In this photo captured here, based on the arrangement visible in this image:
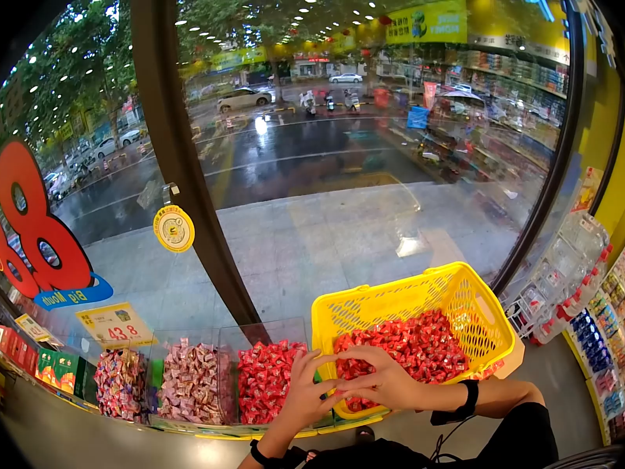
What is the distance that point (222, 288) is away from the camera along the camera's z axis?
617 millimetres

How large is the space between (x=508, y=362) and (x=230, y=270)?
3.494 feet

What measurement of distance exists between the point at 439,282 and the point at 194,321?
205.6 cm

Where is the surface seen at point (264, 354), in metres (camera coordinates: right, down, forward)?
(-0.154, 0.372, 0.673)

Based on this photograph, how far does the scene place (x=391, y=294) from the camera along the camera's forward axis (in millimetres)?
607

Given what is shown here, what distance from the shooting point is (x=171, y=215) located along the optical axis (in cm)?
37.3

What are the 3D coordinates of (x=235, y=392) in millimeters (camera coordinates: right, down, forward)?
(-246, 486, 600)

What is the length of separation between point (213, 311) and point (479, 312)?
6.758 ft

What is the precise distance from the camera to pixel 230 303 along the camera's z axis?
25.89 inches

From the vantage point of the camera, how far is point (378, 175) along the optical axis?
3.620 feet

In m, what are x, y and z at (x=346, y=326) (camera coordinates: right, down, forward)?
(0.097, 0.269, 0.661)

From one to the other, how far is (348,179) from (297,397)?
0.914 metres

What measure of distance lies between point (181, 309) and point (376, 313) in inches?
80.41

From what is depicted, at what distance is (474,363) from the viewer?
0.514 meters

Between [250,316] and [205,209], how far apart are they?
15.74 inches

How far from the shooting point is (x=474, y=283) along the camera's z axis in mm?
551

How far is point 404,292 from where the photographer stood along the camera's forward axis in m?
0.611

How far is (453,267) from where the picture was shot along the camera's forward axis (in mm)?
585
